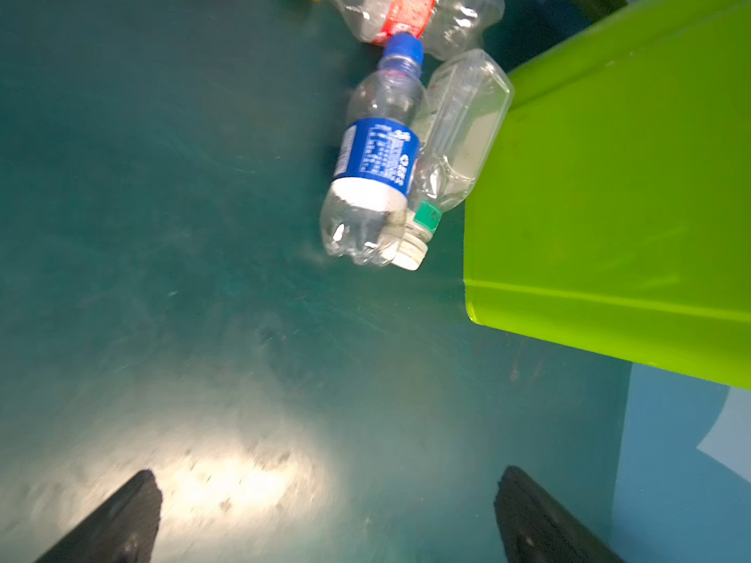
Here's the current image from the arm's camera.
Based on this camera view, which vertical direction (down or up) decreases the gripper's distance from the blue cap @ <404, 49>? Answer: up
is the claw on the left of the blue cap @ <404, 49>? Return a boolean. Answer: true
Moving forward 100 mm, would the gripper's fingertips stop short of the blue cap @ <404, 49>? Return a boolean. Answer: true
